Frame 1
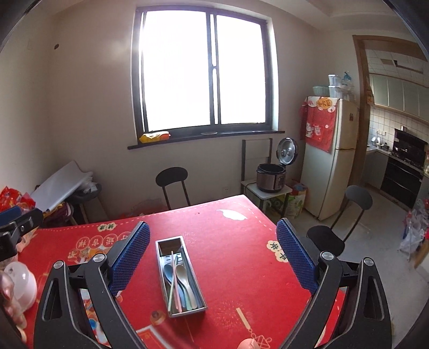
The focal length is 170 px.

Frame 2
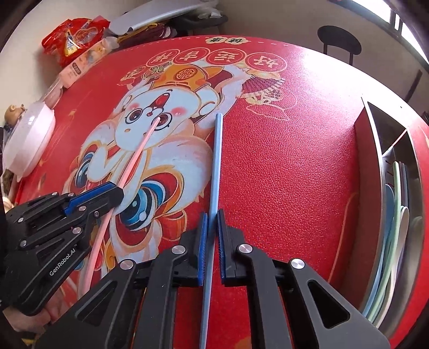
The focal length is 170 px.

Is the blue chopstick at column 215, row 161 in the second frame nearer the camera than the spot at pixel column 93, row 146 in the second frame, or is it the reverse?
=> The blue chopstick at column 215, row 161 in the second frame is closest.
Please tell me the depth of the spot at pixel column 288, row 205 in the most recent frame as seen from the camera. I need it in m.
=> 0.12m or so.
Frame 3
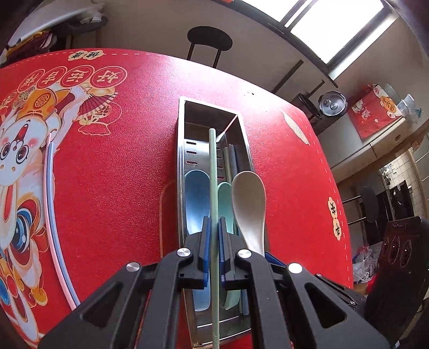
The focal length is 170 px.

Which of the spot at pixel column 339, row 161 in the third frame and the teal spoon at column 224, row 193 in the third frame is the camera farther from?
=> That would be the spot at pixel column 339, row 161 in the third frame.
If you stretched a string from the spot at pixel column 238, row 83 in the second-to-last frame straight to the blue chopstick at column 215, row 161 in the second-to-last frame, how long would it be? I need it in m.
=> The distance is about 0.13m.
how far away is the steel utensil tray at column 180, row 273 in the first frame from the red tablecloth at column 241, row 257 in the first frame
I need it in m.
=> ~0.20m
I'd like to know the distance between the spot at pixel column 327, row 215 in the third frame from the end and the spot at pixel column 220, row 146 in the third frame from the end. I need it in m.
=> I'd say 1.53m.
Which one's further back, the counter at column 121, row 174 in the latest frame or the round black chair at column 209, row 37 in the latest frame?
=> The more distant is the round black chair.
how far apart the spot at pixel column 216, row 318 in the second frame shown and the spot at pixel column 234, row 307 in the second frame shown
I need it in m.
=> approx 0.02m
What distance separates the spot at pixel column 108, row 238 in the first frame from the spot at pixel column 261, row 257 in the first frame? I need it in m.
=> About 0.60m.
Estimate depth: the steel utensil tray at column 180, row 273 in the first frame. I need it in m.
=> I'd say 0.42m.
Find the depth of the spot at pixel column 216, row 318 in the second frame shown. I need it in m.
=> 0.09m, roughly.
